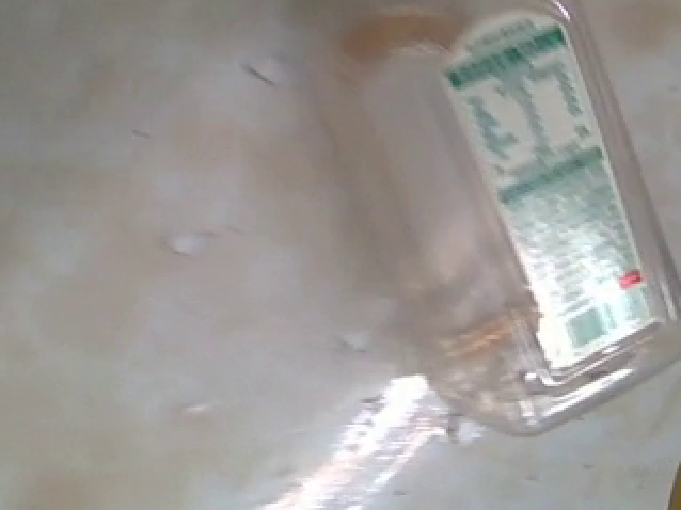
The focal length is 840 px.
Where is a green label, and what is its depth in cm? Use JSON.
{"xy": [513, 77], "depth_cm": 17.8}
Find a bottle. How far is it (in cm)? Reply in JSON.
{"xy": [470, 109], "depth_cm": 17.7}
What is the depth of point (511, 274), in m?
0.186
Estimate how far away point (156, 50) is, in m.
0.219
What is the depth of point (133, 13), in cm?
21.7
